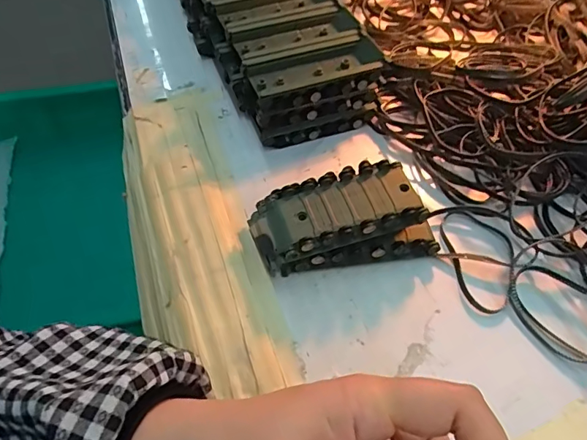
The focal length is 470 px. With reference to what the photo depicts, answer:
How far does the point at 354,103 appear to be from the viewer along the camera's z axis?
1.154 feet

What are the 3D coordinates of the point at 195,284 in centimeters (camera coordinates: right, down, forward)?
(-5.8, 3.8, 27.4)

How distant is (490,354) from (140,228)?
0.749ft

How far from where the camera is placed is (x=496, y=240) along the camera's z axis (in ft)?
0.995

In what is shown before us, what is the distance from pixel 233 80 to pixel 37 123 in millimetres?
439

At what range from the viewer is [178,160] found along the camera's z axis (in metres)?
0.335

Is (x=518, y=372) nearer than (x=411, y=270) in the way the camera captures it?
Yes

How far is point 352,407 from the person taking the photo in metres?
0.174

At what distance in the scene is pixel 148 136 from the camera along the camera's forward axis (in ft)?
1.170

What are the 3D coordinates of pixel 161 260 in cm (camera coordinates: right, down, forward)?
(-8.2, 2.5, 28.9)

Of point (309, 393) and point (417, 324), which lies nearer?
point (309, 393)

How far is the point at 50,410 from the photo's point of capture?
17.1cm

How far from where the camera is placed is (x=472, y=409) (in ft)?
0.545

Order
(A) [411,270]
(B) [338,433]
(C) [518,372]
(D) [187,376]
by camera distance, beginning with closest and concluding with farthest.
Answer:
(B) [338,433] → (D) [187,376] → (C) [518,372] → (A) [411,270]

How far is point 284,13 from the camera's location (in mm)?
386

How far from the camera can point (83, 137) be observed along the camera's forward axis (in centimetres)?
68.6

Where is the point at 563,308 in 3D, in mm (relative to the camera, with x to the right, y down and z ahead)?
(162, 53, 279)

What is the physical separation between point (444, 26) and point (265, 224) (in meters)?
0.295

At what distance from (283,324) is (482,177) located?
0.171 metres

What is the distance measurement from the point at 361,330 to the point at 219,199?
0.130 metres

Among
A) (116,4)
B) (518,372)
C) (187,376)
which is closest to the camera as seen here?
(187,376)

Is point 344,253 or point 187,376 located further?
point 344,253

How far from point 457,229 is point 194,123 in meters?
0.214
